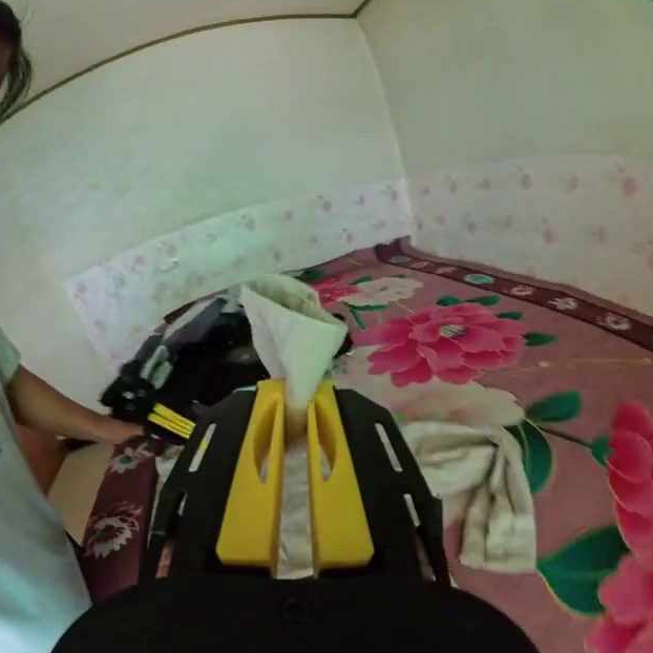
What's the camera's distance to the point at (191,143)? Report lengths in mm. ~1703 mm.
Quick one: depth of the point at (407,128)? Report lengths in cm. ~183.8 cm.
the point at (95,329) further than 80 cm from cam Yes.
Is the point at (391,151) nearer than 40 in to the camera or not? No.
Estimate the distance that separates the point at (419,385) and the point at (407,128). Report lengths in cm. ~192.1 cm.
